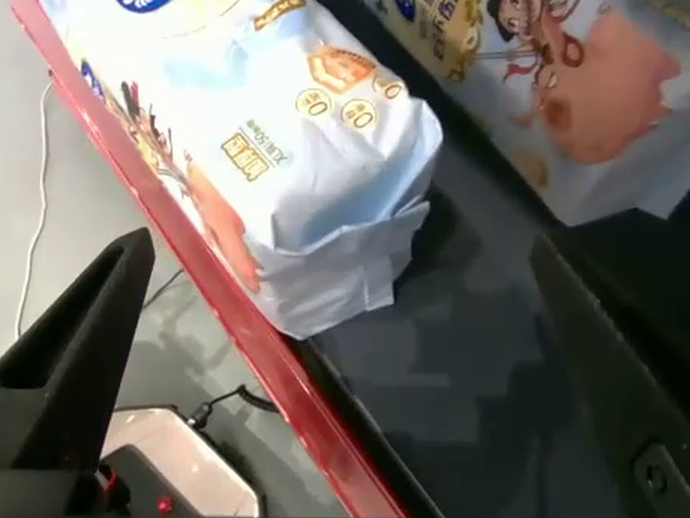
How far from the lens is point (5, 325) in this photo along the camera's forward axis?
1.111 metres

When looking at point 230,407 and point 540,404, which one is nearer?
point 540,404

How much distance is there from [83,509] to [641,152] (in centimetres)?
20.7

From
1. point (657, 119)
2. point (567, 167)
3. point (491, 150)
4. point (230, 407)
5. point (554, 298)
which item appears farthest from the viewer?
point (230, 407)

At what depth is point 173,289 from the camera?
111.9cm

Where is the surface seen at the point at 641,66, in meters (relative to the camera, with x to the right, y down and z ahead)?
(0.095, -0.062, 0.167)

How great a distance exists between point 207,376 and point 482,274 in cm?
93.5

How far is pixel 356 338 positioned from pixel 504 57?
137 millimetres

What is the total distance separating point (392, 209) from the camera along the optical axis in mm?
143

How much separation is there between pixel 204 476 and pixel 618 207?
0.834m

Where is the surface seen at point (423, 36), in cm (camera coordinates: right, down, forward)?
(3.9, -11.3, 25.4)

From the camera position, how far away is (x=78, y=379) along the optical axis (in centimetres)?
8.1

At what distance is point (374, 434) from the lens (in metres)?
0.215

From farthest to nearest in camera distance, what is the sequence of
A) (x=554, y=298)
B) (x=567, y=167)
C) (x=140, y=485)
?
(x=140, y=485), (x=567, y=167), (x=554, y=298)

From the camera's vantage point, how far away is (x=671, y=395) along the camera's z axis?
0.263ft

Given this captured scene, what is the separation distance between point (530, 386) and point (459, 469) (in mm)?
48

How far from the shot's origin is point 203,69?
15.1cm

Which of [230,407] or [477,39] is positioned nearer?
[477,39]

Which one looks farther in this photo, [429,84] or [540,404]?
[429,84]

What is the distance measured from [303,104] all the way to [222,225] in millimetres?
45

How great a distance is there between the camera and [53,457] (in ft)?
0.234

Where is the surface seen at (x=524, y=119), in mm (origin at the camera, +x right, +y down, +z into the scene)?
(77, -60, 220)

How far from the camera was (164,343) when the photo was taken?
1089mm
